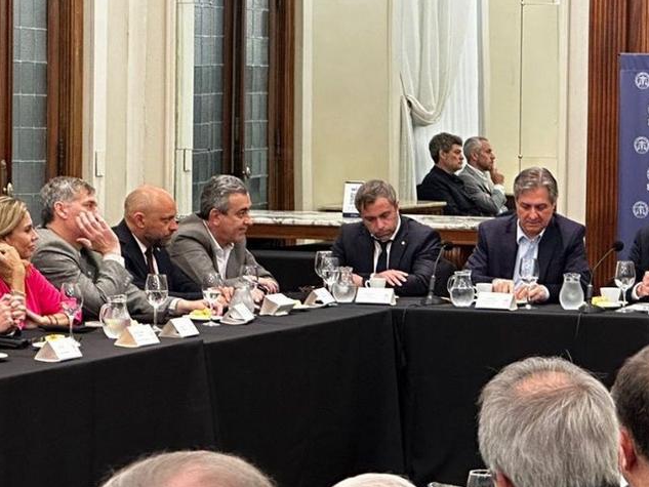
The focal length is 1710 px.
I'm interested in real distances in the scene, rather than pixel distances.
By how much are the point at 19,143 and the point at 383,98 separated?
2.81 m

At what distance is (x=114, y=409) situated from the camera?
5.24 metres

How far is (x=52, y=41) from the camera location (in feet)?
29.2

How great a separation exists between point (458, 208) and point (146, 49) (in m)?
2.11

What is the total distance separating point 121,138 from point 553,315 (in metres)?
3.64

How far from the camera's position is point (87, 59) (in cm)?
907

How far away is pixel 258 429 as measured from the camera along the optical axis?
596 centimetres

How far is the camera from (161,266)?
6.86 metres

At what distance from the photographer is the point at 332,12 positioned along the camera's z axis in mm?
10515

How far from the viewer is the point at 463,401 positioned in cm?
659

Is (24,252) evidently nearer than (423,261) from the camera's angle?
Yes

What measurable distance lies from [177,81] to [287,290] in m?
1.36

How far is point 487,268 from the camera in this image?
7254mm

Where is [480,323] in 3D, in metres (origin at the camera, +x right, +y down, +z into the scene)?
(0.59, 0.31, 6.51)

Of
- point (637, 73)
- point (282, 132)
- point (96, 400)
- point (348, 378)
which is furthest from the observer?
point (282, 132)

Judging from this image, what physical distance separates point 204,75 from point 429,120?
1.71 meters

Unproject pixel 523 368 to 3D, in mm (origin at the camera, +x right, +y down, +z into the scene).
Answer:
(286, 180, 2450)

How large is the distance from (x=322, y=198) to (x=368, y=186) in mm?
3279

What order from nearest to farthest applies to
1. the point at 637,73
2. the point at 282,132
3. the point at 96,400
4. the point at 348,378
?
the point at 96,400
the point at 348,378
the point at 637,73
the point at 282,132

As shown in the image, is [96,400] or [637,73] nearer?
[96,400]

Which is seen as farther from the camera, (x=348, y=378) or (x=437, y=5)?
(x=437, y=5)

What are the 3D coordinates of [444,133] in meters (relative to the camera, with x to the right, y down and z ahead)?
(0.74, -0.68, 10.54)

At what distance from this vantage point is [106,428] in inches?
205
